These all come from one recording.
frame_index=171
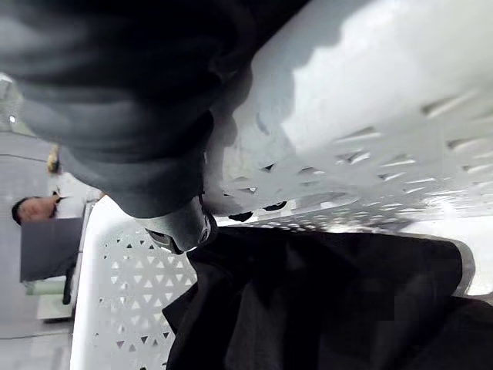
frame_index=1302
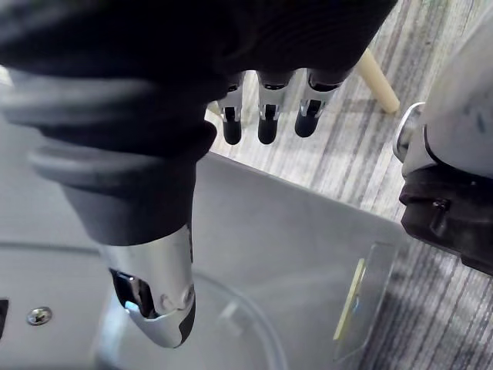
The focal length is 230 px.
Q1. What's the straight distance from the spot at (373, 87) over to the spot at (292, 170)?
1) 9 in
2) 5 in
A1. 1) 9 in

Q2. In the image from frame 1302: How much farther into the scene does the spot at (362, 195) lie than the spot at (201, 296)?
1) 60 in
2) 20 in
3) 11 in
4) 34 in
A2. 3) 11 in

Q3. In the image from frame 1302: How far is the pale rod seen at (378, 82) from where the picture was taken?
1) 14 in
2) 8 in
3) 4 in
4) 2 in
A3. 1) 14 in

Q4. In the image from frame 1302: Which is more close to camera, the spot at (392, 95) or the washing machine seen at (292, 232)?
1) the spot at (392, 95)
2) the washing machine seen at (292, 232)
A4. 2) the washing machine seen at (292, 232)

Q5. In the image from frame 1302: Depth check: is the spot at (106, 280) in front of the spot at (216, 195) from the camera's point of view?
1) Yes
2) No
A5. 1) Yes

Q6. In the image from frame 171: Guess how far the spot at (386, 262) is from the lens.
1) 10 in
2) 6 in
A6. 2) 6 in

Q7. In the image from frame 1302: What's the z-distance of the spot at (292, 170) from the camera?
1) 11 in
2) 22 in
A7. 2) 22 in

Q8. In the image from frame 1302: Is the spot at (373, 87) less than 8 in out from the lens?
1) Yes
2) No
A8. 2) No

